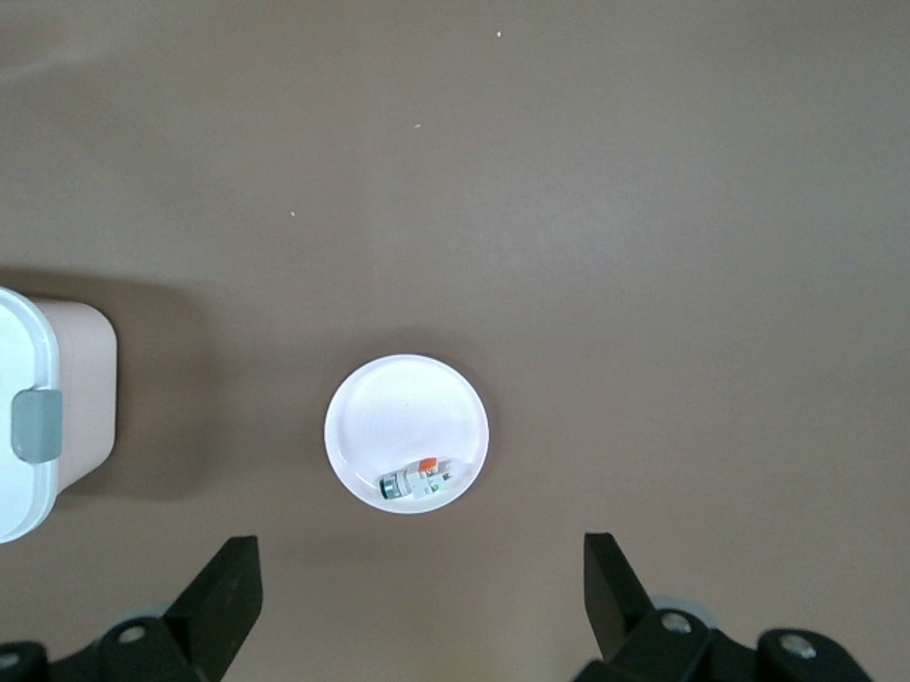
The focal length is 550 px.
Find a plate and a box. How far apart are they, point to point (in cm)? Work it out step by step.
Plate: at (398, 412), depth ≈ 62.8 cm
Box: at (22, 426), depth ≈ 47.3 cm
Gap in the image plane ≈ 31.1 cm
Depth gap = 62.8 - 47.3 = 15.5 cm
Distance = √(gap in the image plane² + depth gap²) = √(31.1² + 15.5²) = 34.7 cm
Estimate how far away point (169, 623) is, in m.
0.113
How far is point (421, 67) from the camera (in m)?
0.589
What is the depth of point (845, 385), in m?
0.620
